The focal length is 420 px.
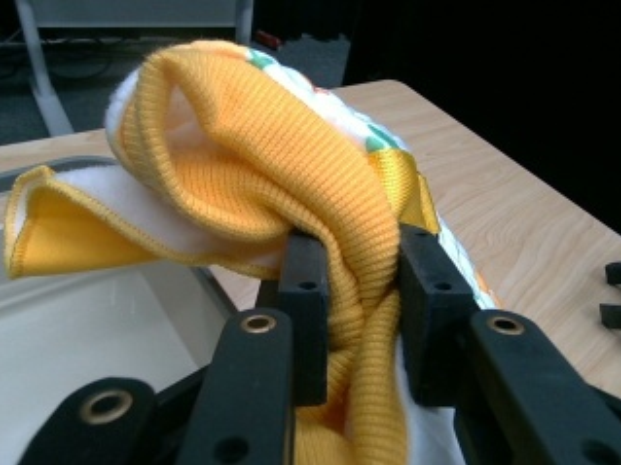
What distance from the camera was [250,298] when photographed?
0.326m

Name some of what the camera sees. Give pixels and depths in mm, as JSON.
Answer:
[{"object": "tray", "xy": [30, 341], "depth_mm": 265}, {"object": "garment", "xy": [234, 166], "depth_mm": 97}]

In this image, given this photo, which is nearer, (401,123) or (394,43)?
(401,123)

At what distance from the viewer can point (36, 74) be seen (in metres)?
1.411

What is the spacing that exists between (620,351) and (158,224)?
0.423m

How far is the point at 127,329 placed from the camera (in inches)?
11.18

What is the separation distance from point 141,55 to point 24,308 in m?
1.901

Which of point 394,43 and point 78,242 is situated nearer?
point 78,242

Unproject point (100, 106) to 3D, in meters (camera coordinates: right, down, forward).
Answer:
(-0.773, -0.466, 1.557)

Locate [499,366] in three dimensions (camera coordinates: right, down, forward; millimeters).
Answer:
(27, 19, 61)

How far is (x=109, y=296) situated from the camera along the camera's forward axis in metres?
0.298

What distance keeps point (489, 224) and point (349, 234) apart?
41.0cm

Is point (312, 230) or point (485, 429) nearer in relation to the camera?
point (485, 429)

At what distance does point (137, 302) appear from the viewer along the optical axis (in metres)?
0.298

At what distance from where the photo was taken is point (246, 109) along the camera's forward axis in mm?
92

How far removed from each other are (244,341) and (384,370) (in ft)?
0.107

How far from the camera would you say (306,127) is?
3.70 inches

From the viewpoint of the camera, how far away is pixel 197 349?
10.47 inches
